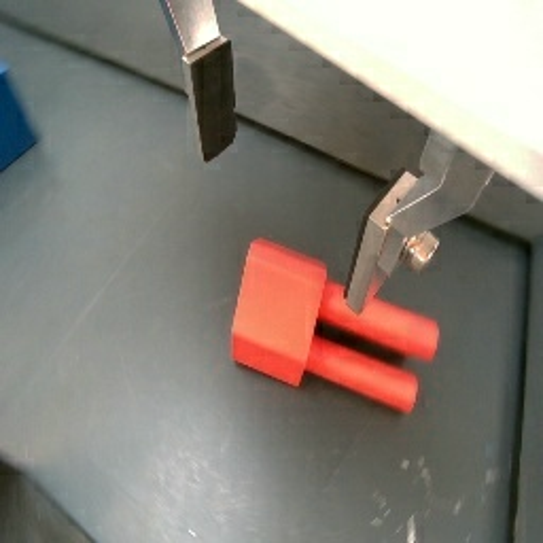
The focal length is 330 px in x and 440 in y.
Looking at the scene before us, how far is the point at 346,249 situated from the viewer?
239 mm

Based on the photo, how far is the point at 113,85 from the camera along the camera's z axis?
339 mm

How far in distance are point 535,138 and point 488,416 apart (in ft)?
0.576

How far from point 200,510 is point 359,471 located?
0.082m

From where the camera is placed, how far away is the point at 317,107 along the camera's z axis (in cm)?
27.6

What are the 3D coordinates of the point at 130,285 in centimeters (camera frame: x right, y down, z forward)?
(-9.1, 0.7, 22.3)

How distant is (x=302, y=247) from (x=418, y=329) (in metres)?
0.097

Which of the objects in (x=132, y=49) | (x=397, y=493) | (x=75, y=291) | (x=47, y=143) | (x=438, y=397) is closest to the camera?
(x=397, y=493)

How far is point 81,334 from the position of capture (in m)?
0.206

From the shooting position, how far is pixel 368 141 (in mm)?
264

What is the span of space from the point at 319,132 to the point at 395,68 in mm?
227

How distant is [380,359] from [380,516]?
64mm

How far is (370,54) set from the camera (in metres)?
0.063

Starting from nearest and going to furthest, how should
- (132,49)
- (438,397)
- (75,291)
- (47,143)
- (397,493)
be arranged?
(397,493) < (438,397) < (75,291) < (47,143) < (132,49)

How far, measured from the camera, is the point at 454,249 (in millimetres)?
240

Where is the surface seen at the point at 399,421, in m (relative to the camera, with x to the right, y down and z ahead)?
(0.075, 0.062, 0.182)

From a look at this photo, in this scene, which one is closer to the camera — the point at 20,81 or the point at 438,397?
the point at 438,397

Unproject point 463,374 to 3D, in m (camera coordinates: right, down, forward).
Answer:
(0.118, 0.046, 0.195)

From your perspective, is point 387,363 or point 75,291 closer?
point 387,363

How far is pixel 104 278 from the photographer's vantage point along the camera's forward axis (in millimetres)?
226

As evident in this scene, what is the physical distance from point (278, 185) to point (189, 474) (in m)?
0.173

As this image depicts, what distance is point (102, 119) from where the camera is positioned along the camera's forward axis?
12.28 inches

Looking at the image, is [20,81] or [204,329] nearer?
[204,329]
